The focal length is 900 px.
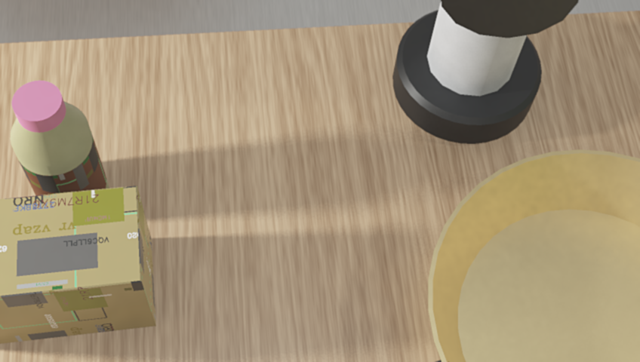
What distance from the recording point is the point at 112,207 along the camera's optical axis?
0.57 m

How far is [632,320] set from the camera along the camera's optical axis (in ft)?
2.05

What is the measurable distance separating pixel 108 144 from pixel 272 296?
6.87 inches

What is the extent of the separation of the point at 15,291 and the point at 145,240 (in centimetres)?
9.2

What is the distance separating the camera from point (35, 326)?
0.58 meters

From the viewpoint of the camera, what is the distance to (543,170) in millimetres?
645

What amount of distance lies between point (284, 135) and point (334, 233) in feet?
0.30

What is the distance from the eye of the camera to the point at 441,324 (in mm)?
585

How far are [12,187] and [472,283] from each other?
339 millimetres

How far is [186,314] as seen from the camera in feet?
2.03

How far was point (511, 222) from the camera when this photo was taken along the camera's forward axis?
0.66 metres

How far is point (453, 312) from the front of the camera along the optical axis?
24.18 inches

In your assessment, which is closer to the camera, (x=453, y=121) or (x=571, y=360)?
(x=571, y=360)

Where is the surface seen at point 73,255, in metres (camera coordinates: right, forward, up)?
(-0.150, 0.550, -0.045)

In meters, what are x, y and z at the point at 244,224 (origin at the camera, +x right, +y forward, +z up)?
(-0.055, 0.653, -0.031)

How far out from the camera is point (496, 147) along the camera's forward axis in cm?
69.5

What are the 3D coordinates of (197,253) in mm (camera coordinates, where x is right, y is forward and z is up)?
(-87, 640, -51)

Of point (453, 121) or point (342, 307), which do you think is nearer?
point (342, 307)

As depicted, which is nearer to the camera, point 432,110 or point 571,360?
point 571,360

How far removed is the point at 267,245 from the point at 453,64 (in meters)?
0.19

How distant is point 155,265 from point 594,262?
1.027 ft
